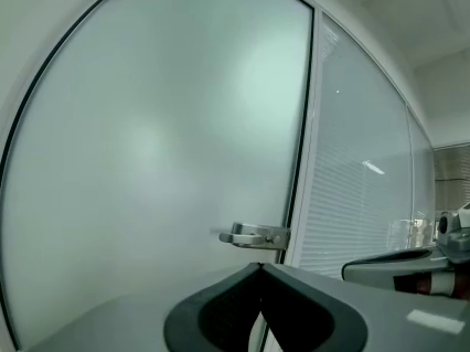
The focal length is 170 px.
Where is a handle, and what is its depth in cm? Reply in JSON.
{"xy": [256, 238], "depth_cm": 45.4}
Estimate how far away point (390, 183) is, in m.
0.880
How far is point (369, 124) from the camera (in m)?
0.782
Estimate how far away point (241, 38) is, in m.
0.478
